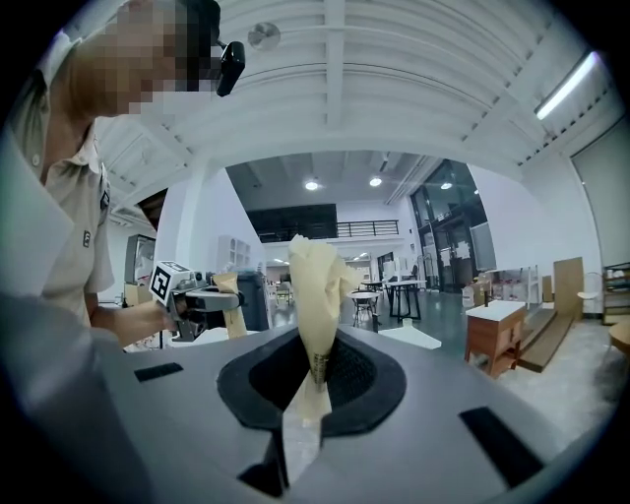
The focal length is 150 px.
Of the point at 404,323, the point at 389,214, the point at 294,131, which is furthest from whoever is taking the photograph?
the point at 389,214

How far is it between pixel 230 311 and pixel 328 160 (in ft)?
24.141

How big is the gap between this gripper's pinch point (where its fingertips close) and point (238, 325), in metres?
0.223

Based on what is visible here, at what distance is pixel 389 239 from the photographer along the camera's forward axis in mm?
7120

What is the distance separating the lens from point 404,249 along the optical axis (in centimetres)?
697.9

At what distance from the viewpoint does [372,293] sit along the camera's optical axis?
2224 millimetres

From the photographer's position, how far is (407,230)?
6576mm

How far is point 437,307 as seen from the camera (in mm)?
2919

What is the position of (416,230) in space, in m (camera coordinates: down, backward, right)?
(-0.870, -6.018, 4.461)

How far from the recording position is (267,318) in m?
1.773

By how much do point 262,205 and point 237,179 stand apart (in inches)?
76.80

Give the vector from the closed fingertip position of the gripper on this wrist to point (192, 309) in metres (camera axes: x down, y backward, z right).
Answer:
(0.061, -0.115, -0.234)

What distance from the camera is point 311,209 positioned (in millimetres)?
7932

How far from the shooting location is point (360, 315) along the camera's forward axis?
327.8 cm

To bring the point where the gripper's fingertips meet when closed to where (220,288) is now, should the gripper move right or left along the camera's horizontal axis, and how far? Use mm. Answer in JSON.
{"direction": "left", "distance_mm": 180}

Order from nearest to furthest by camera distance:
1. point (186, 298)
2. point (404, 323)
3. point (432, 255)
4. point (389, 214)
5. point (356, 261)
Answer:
1. point (186, 298)
2. point (404, 323)
3. point (432, 255)
4. point (389, 214)
5. point (356, 261)

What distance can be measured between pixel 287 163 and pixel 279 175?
3.366 feet

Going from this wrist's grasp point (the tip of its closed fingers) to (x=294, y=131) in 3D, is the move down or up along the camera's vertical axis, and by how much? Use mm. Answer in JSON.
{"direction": "up", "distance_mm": 1318}

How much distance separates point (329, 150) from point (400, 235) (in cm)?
695.4

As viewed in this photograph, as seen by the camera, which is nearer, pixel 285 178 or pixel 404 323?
pixel 404 323

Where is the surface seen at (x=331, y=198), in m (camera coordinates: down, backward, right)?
(-2.726, -7.572, 0.654)

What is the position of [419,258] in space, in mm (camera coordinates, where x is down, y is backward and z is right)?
(374, -5794, 4441)

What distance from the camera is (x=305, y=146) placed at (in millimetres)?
1425

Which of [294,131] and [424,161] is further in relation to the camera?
[424,161]

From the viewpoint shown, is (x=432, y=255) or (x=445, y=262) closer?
(x=445, y=262)

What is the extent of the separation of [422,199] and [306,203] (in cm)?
560.7

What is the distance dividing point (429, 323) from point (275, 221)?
789.7 centimetres
